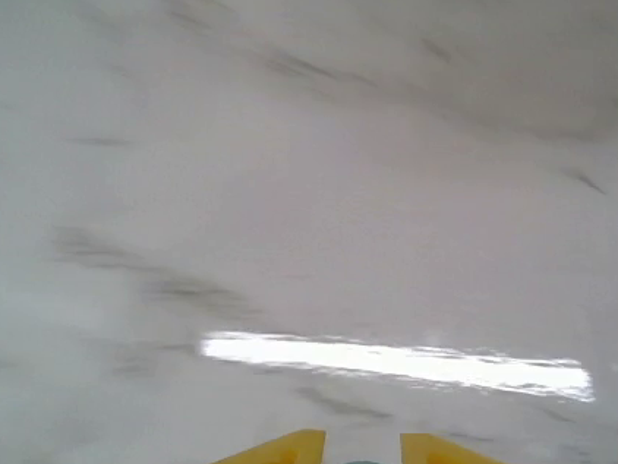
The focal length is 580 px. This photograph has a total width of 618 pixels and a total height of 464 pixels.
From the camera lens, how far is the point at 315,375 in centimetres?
18.7

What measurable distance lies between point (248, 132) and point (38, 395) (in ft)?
0.46

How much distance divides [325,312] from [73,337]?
3.84 inches

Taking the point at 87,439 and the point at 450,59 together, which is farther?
the point at 87,439

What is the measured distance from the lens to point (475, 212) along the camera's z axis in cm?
15.6

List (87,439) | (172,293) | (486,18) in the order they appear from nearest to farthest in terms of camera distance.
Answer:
(486,18) → (172,293) → (87,439)

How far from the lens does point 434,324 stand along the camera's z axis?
16.9 cm

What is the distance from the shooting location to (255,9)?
0.16m

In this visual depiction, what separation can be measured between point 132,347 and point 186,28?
11.0cm

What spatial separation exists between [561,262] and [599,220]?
0.050 feet

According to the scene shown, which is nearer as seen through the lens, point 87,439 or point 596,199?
point 596,199

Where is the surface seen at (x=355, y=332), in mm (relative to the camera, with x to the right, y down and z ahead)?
(14, 31, 178)

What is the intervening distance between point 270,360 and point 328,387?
21 millimetres

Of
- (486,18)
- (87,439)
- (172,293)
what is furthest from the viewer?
(87,439)

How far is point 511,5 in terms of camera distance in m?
0.14

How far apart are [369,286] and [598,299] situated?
0.06 metres

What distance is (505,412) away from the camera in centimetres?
16.9

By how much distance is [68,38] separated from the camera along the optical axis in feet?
0.60

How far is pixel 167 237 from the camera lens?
0.19 m

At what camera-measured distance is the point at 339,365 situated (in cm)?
18.3

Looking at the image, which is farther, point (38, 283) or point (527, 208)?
point (38, 283)

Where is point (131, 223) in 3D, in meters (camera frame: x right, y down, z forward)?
(-0.057, -0.003, 0.193)

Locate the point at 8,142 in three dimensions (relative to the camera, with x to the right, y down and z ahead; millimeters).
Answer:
(-99, -30, 200)
